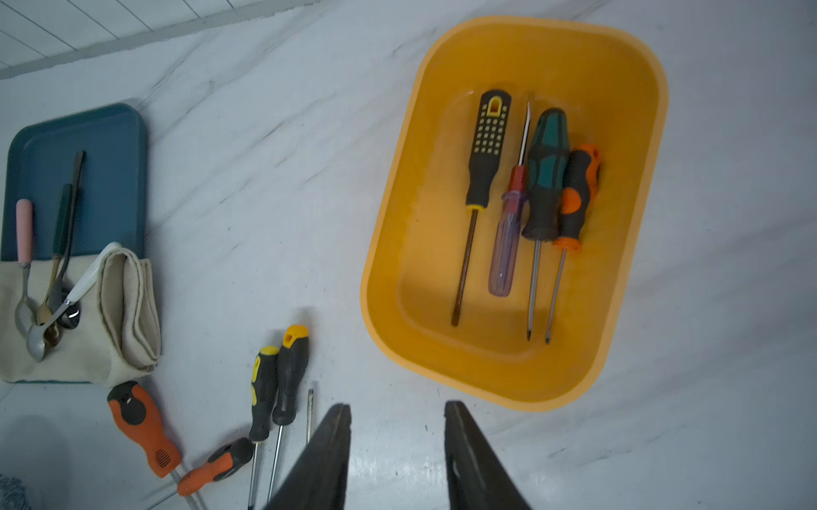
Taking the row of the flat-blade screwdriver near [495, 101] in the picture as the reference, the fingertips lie below it.
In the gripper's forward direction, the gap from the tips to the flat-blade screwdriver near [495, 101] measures 7.8 inches.
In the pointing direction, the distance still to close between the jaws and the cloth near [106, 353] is 6.4 inches.
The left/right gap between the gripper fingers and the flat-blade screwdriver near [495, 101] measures 3.0 inches to the right.
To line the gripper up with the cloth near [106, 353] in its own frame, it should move 12.2 inches to the left and 5.3 inches down.
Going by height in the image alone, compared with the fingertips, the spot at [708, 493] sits lower.
